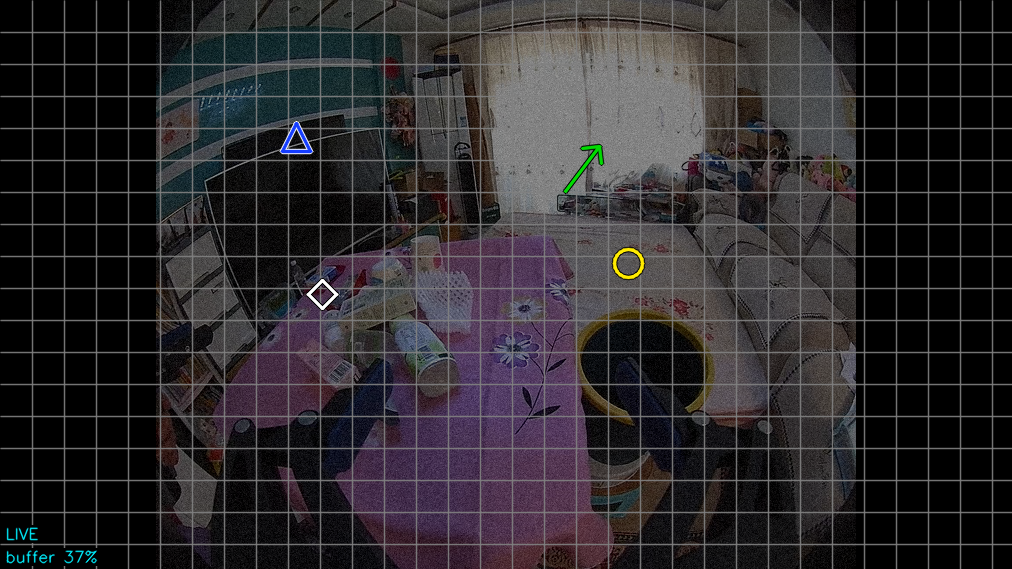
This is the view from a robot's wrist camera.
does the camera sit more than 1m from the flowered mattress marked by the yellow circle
yep

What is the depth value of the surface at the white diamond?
0.54m

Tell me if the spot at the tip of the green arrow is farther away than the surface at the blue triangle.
yep

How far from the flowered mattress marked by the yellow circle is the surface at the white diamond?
1.62m

